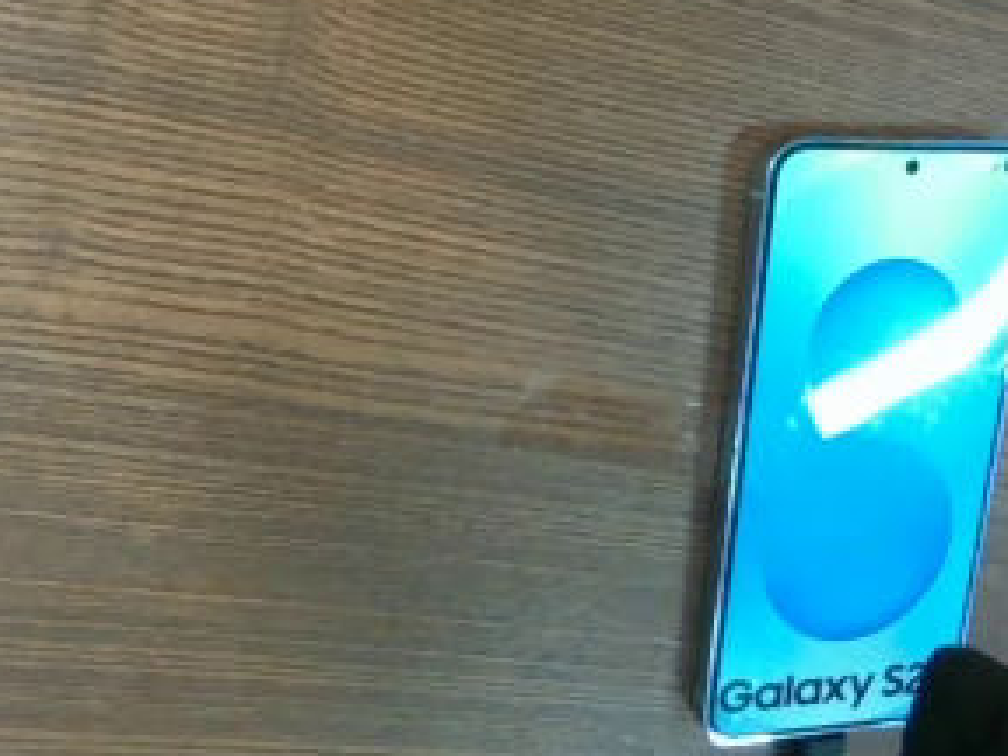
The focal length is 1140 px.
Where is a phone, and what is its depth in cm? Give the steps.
Location: (901, 215)
Edge pixels: (822, 730), (910, 145)
Size in the image = √((910 - 822)² + (730 - 145)²) = 592 px
Physical size ≈ 14.3 cm
Depth = focal length · physical size / size in the image = 1140 · 14.3 / 592 = 27.5 cm
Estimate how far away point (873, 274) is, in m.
0.254
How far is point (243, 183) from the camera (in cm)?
22.5
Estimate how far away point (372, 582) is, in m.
0.251
